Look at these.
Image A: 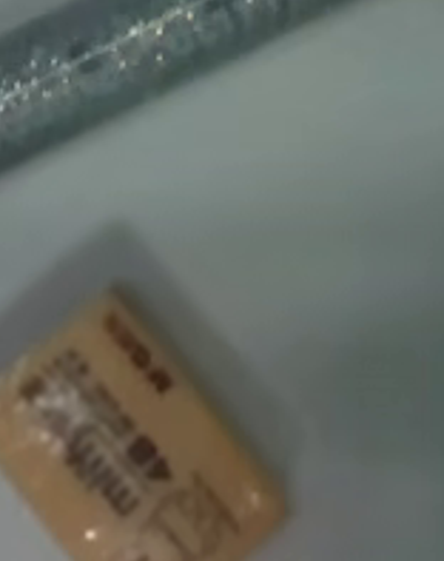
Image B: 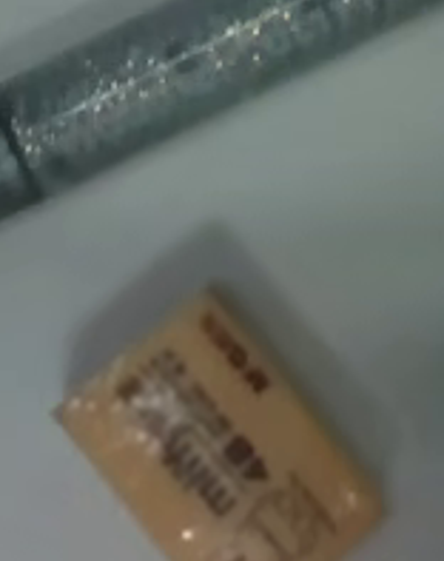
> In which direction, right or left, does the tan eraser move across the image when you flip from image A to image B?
right
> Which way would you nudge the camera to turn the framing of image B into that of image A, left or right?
right
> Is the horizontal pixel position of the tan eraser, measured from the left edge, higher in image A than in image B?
no
